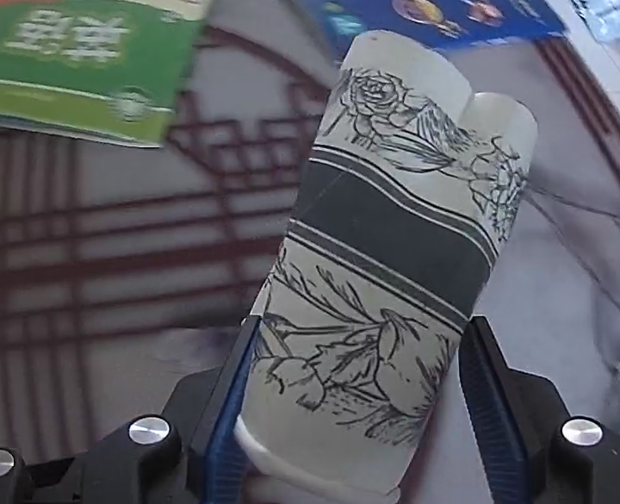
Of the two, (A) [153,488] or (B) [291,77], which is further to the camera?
(B) [291,77]

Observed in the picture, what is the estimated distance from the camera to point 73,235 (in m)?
0.274

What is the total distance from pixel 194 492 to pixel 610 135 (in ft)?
1.427

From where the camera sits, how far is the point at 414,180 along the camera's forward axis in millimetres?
89

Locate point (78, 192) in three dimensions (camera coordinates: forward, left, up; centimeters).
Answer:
(28.6, 13.5, 3.2)

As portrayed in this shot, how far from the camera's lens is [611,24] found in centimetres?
179.4

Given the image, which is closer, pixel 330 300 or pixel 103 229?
pixel 330 300

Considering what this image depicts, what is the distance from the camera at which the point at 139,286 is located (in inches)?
10.55

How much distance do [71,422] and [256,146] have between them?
19.2 cm

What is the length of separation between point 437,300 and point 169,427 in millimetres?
48

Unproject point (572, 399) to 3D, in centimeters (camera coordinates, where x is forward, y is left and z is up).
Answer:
(27.4, -15.0, -8.9)

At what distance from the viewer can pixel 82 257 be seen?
26.9 centimetres

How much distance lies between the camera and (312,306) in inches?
3.32

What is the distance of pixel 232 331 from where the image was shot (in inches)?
10.46

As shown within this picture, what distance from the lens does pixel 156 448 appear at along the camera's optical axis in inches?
2.84

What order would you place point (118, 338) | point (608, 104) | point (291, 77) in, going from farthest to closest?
point (608, 104), point (291, 77), point (118, 338)

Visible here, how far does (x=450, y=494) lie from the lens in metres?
0.241

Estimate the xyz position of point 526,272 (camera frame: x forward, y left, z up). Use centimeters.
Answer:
(30.9, -13.3, -1.4)

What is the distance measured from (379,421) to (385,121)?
0.172ft

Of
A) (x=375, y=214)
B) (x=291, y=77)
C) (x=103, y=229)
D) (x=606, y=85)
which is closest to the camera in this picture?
(x=375, y=214)

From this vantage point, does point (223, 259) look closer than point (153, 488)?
No

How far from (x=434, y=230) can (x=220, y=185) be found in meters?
0.230

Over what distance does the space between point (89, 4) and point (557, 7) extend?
2091 mm
